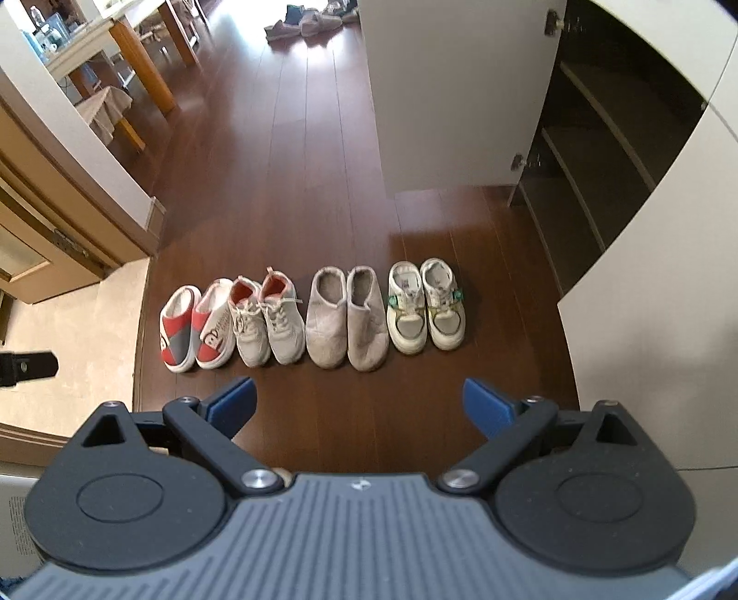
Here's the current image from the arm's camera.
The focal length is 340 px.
Looking at the spot at pixel (442, 465) and the spot at pixel (589, 92), what sits nearer the lens is the spot at pixel (589, 92).
The actual distance between the spot at pixel (296, 168) and the spot at pixel (332, 165) is close to 12.0 centimeters.
The spot at pixel (296, 168) sits 106.5 centimeters from the camera.
